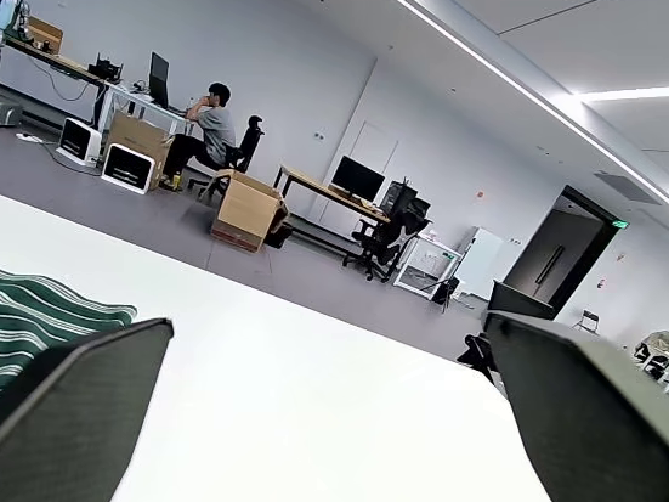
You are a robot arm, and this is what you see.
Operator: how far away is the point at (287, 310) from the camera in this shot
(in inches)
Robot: The camera is 20.6 in from the point at (287, 310).
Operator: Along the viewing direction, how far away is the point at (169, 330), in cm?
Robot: That's 9.4 cm.
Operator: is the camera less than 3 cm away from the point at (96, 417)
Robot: No.
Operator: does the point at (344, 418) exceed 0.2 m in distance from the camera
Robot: Yes.
